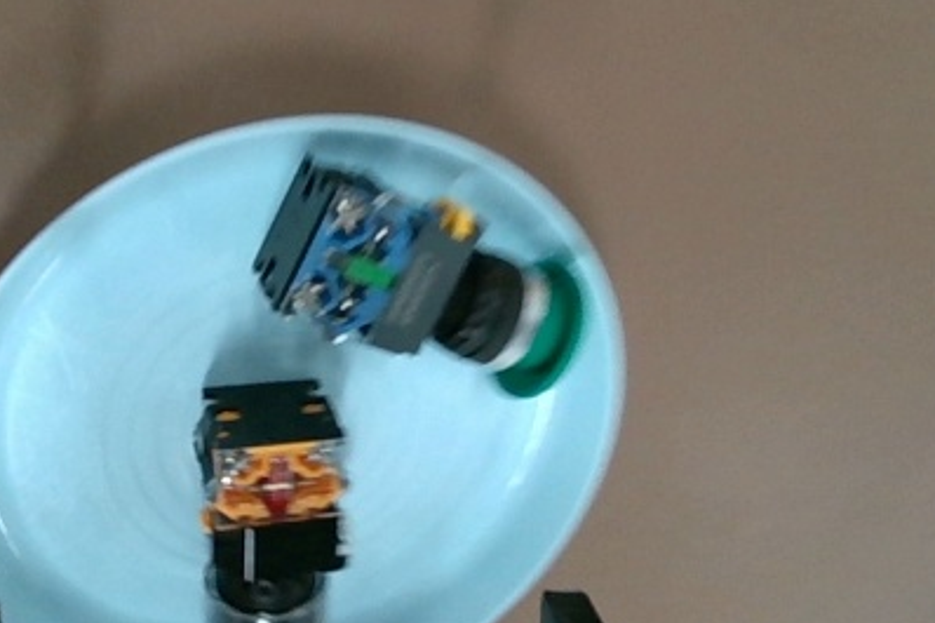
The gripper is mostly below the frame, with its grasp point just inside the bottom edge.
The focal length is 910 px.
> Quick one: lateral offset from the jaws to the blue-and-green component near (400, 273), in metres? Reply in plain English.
The lateral move that lines the hand up with the blue-and-green component near (400, 273) is 0.025 m to the right.
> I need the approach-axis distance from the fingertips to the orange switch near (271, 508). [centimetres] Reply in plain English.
The orange switch near (271, 508) lies ahead of the gripper tips, along the gripper axis, by 6.3 cm.
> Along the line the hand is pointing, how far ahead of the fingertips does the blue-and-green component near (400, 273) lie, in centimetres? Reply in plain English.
Along where the gripper points, the separation between its tips and the blue-and-green component near (400, 273) is 4.8 cm.
